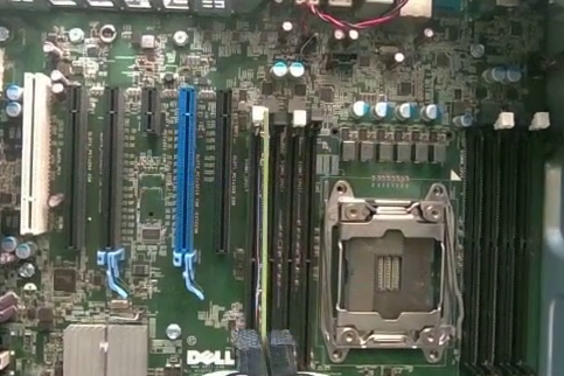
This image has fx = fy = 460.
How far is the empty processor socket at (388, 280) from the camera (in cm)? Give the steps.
True size: about 8.4 cm
Edges: (387, 348), (391, 199)
Apparent size = sqrt((391 - 387)^2 + (348 - 199)^2) = 149 px
Distance from the camera = focal length * true size / apparent size = 460 * 8.4 / 149 = 25.9 cm
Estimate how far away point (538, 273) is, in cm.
26.5
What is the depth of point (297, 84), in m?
0.260
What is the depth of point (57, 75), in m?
0.246
